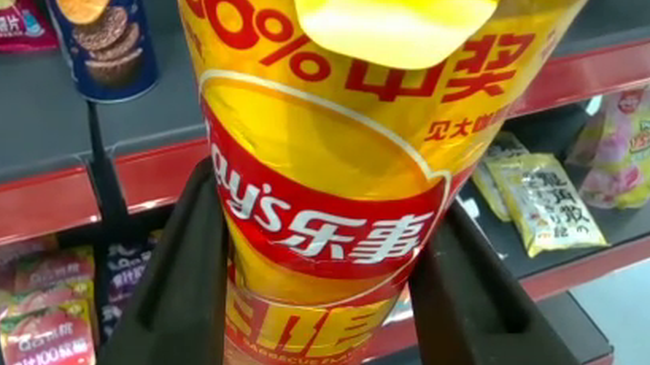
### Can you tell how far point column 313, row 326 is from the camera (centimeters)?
10.6 centimeters

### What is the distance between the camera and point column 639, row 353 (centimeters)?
129.1 centimeters

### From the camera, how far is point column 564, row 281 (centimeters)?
82.9 centimeters

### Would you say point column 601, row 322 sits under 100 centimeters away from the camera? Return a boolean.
false

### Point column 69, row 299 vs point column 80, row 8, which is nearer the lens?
point column 80, row 8

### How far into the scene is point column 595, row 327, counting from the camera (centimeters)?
121.0 centimeters

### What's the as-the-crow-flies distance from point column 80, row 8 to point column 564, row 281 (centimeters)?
77.4 centimeters

